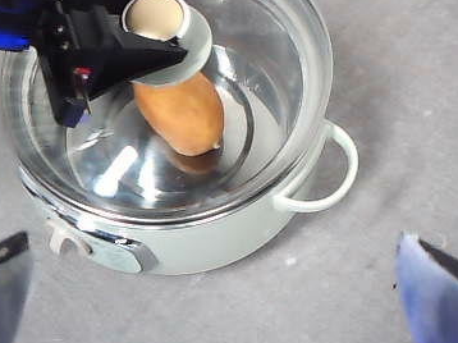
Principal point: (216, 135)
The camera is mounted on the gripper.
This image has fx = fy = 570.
Input: Using the camera's axis convention (x right, y up, z backward), give the vector in m that goes from the gripper's fingertips to the lid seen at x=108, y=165.
Output: (-0.095, -0.001, -0.374)
Input: Estimate the position of the potato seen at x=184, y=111 with respect to the gripper's fingertips: three numbers x, y, z in m, camera axes x right, y up, z backward.
Output: (-0.024, 0.044, -0.307)
